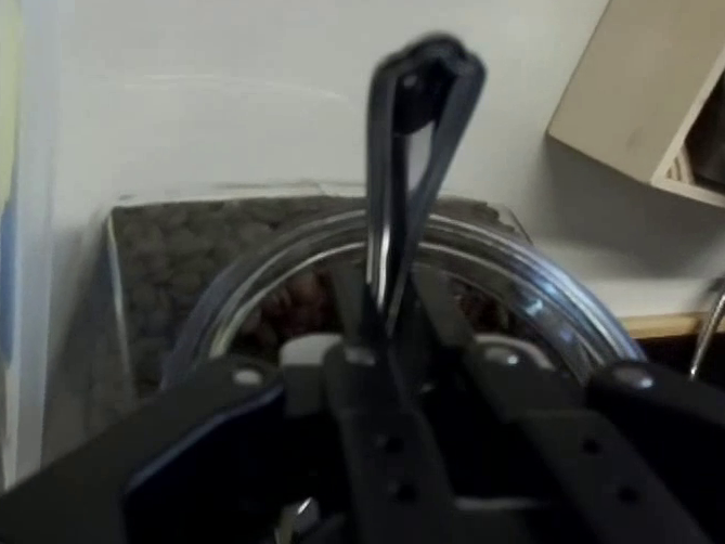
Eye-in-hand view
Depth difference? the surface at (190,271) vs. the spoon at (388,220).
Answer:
about 5.2 centimetres
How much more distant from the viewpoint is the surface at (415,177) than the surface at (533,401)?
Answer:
about 3.0 centimetres
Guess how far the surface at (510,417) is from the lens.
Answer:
about 11.1 centimetres
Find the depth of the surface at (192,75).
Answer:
about 27.5 centimetres
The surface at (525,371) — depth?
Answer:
about 13.1 centimetres
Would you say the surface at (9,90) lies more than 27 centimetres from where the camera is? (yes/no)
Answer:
no
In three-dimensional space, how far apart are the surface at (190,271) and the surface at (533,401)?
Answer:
about 11.0 centimetres
